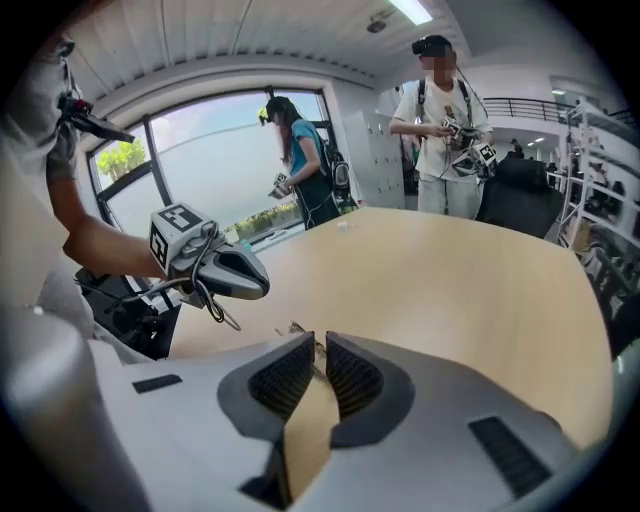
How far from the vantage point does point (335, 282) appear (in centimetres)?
34.6

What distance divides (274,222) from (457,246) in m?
2.307

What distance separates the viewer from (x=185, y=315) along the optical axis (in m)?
0.351

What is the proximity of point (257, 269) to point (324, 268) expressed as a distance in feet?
0.721

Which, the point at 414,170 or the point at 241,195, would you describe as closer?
the point at 241,195

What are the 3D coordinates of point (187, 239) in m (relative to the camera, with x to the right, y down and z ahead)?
(-0.182, -0.025, 0.168)

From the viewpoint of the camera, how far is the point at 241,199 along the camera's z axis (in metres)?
1.899

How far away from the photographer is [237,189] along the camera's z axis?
1.823m

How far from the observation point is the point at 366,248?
44.5cm

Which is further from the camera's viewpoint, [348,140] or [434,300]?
[348,140]

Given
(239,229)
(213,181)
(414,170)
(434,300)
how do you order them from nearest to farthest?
(434,300)
(213,181)
(239,229)
(414,170)

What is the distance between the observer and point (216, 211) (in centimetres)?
175.4

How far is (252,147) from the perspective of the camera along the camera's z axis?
1721 millimetres

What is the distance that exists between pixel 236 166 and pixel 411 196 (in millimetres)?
3228

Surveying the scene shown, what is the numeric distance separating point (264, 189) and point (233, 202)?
482mm

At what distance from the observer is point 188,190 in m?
1.455

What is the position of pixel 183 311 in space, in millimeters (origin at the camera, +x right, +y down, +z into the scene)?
(-435, 172, 370)
